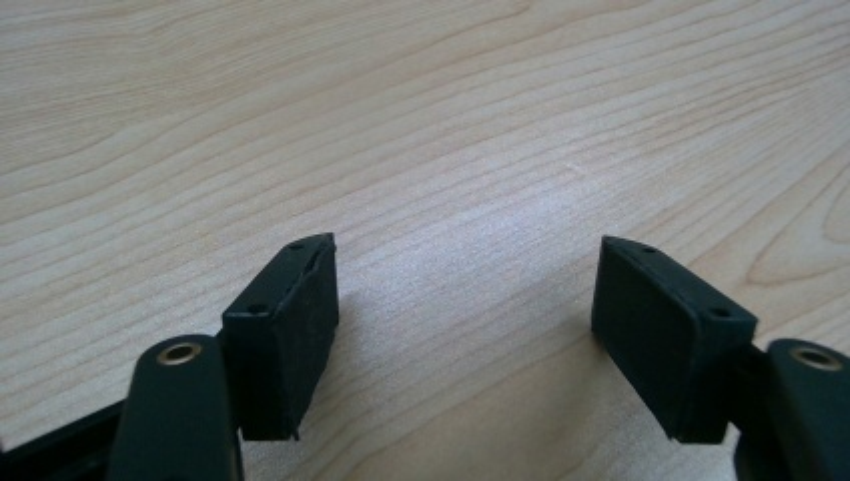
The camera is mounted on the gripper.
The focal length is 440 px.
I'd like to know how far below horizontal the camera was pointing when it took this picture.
60 deg

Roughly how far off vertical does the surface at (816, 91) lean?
90 deg

